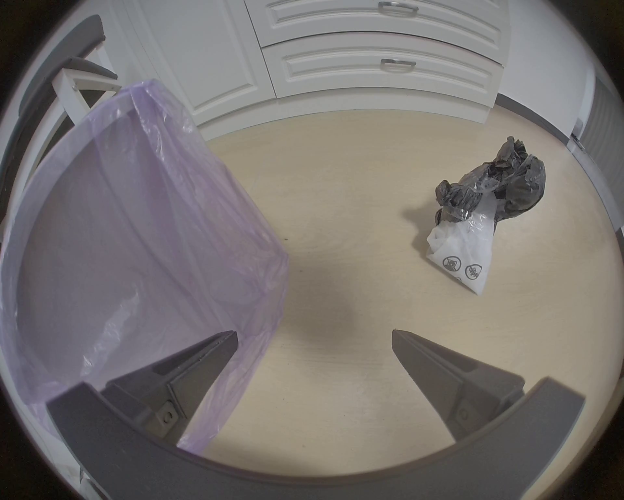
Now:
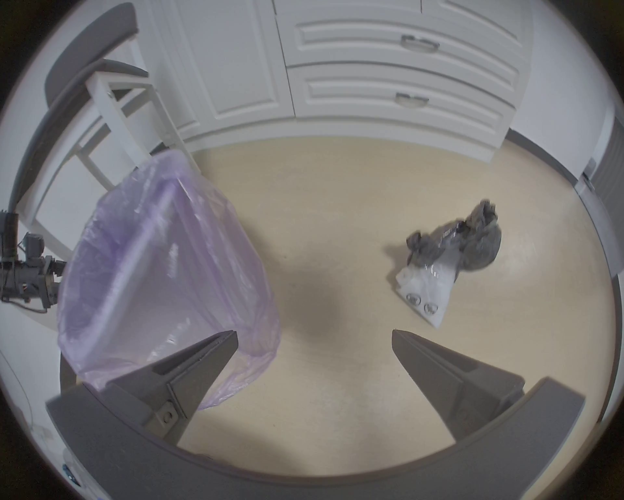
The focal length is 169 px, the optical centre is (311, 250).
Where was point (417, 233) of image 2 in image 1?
[445, 182]
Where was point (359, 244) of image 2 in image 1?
[373, 212]
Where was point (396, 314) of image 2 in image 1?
[432, 286]
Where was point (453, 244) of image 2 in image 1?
[489, 189]
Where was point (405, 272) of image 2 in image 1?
[436, 232]
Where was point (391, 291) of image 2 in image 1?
[421, 259]
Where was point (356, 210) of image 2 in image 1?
[360, 177]
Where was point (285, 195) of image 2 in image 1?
[277, 174]
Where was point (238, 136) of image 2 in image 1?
[219, 130]
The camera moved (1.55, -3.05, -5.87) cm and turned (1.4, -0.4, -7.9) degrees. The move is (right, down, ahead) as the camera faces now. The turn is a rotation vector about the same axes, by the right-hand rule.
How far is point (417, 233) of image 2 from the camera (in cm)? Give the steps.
Match in image 1: (445, 182)
Lens distortion: too large to triangulate
Depth ≈ 21.9 cm
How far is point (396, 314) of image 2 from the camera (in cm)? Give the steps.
Match in image 1: (432, 286)
Lens distortion: too large to triangulate
Depth ≈ 25.2 cm
